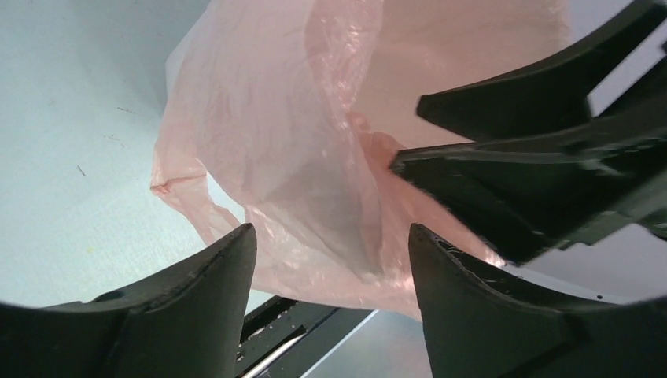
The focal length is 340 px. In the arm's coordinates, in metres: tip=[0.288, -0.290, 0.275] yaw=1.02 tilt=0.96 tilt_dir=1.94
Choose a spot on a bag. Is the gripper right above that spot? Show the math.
Bag: pixel (332, 121)
Going straight down, the gripper lands at: (166, 174)
Error right in the picture ≈ -0.021 m (measured parallel to the ground, though from here the point appears right of the landing spot)
Error up in the picture ≈ 0.046 m
Picture right, in the arm's axes = (cos(yaw), sin(yaw)) = (cos(1.02), sin(1.02)) = (0.523, 0.852)
Picture up, in the arm's axes = (-sin(yaw), cos(yaw)) = (-0.852, 0.523)
Move = error right × picture right + error up × picture up = -0.021 × (0.523, 0.852) + 0.046 × (-0.852, 0.523) = (-0.050, 0.006) m
Goal = tip + move = (0.288, -0.290) + (-0.050, 0.006) = (0.238, -0.284) m
Length of the move = √((-0.050)² + 0.006²) = 0.050 m
Lined up (within 0.02 m)? 0.050 ≥ 0.02, so no
